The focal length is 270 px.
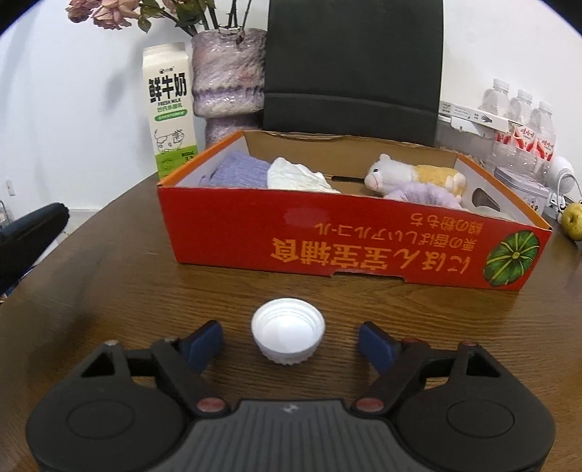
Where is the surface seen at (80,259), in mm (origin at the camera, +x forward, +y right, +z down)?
(225, -226, -2)

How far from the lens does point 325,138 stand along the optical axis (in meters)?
0.35

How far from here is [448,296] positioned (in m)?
0.19

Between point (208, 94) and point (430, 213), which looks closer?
point (430, 213)

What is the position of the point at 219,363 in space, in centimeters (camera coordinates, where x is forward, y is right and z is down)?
(14.7, -4.2, 6.0)

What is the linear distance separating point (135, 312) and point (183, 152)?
0.988ft

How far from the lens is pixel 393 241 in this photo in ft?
0.58

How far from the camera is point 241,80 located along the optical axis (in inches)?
12.82

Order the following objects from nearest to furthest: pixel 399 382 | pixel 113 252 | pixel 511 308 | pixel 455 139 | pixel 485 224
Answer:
pixel 399 382 → pixel 485 224 → pixel 511 308 → pixel 113 252 → pixel 455 139

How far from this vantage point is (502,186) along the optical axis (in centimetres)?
22.3

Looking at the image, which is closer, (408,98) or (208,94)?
(408,98)

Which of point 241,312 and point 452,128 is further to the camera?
point 452,128

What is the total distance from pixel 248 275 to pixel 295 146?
0.766 ft

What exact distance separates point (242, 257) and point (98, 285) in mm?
136

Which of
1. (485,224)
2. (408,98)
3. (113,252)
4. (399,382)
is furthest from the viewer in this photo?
(408,98)

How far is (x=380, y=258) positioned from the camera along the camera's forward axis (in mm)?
187

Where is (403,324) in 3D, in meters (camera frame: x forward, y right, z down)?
(0.169, 0.076, 0.043)

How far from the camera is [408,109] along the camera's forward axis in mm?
308

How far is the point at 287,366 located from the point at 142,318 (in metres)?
0.11

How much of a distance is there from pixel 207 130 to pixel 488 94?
51.3 cm

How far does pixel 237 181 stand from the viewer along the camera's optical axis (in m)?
0.24

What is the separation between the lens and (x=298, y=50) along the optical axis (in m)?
0.29

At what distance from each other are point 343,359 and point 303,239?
0.08 metres
